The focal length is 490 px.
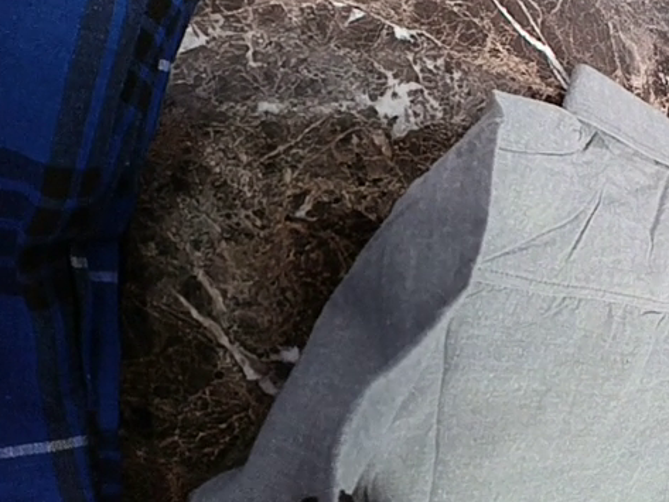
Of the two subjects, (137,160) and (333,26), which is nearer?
(137,160)

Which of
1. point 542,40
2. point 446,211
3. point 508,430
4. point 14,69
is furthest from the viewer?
point 542,40

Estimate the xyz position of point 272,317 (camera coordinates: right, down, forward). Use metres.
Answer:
(-0.023, 0.024, 0.176)

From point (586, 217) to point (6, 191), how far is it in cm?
24.8

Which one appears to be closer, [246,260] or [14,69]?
[14,69]

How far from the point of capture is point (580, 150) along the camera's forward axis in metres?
0.228

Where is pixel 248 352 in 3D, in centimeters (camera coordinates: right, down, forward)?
(-3.1, 3.7, 17.1)

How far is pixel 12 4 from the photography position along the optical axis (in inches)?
2.76

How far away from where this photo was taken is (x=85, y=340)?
11.6cm

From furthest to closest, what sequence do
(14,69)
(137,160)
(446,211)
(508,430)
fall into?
(508,430)
(446,211)
(137,160)
(14,69)

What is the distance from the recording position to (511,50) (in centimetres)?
22.7

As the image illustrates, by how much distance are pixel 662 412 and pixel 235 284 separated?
291mm

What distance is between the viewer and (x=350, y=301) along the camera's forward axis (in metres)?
0.172

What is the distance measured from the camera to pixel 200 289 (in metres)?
0.165

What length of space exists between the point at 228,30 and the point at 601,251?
0.701 feet

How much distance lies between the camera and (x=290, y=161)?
0.179 meters

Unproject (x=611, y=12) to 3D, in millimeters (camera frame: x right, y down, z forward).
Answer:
(192, -165, 270)

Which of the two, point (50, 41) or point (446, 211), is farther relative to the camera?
point (446, 211)

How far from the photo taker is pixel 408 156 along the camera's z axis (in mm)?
199

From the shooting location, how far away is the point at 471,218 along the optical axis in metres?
0.198

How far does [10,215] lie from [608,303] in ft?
0.894

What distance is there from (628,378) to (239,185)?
247 millimetres

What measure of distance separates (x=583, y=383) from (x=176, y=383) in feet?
0.681
